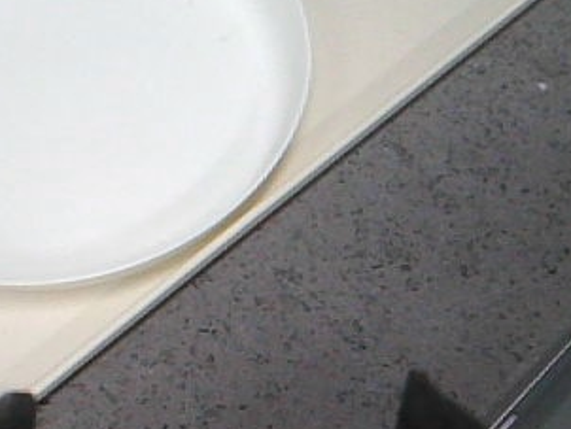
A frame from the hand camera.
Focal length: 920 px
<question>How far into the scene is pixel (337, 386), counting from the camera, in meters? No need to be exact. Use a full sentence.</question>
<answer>Seen from the camera, pixel (337, 386) lies at a depth of 0.29 meters.</answer>
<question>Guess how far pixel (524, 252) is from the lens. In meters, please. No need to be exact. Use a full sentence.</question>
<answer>From the lens, pixel (524, 252) is about 0.31 meters away.</answer>
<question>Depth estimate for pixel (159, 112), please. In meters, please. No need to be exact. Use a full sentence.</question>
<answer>Measured from the camera, pixel (159, 112) is 0.34 meters away.</answer>
